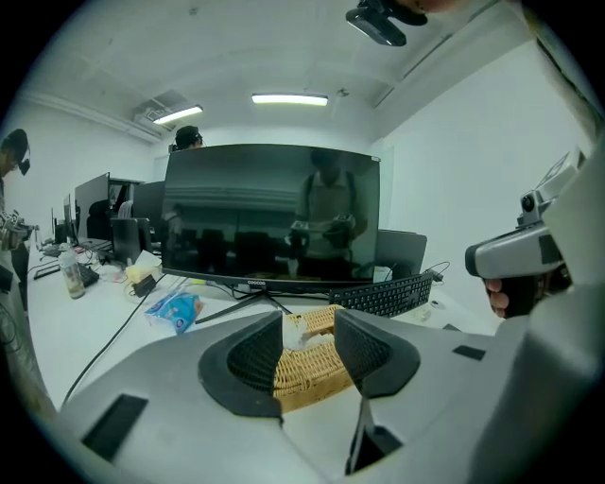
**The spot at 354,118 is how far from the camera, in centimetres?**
236.4 cm

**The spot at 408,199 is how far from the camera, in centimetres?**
154.3 cm

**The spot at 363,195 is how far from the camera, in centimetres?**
34.7 cm

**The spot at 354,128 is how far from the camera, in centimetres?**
242.7 cm

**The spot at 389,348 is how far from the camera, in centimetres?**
4.6 cm

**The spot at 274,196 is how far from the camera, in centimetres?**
33.0 cm

